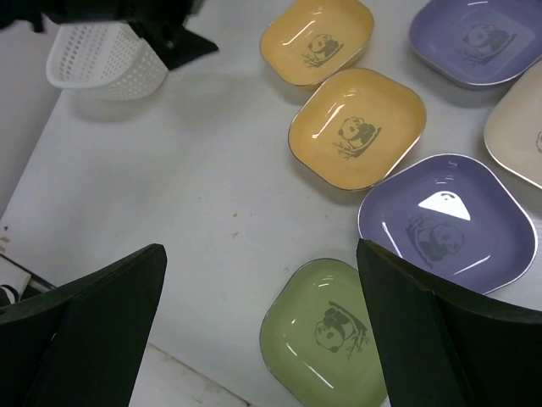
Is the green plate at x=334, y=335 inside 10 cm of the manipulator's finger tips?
No
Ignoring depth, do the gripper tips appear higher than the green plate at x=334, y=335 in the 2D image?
Yes
